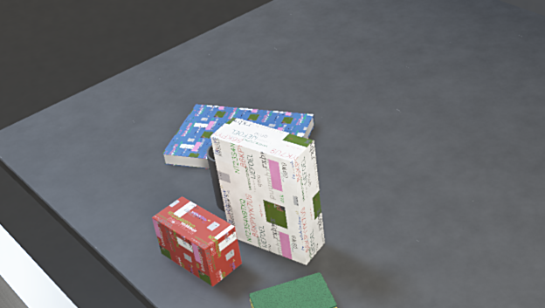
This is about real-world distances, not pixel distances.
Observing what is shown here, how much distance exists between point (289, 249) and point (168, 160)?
36.3 centimetres

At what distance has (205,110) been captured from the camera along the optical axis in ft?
5.519

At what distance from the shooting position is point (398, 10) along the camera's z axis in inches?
77.76

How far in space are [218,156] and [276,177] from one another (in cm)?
10.6

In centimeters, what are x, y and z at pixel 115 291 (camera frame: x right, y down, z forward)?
(-46.8, 41.2, 253.8)

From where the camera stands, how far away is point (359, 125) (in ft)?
5.326

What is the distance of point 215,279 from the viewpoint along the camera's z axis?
4.322ft

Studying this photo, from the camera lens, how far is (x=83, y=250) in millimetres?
2704

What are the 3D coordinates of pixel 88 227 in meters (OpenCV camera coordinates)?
(-0.318, 0.127, 1.471)

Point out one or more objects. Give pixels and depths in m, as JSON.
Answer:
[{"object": "box", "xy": [270, 188], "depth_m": 1.277}, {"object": "sponge", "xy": [293, 306], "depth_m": 1.226}]

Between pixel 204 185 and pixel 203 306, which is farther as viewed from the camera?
pixel 204 185

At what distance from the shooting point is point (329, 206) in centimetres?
144.2

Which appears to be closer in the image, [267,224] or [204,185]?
[267,224]

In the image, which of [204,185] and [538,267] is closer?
[538,267]

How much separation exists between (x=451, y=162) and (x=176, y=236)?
1.678 ft

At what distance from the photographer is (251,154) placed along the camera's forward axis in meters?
1.256

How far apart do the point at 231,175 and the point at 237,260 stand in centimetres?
13.8

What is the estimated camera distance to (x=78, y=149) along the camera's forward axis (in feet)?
5.468
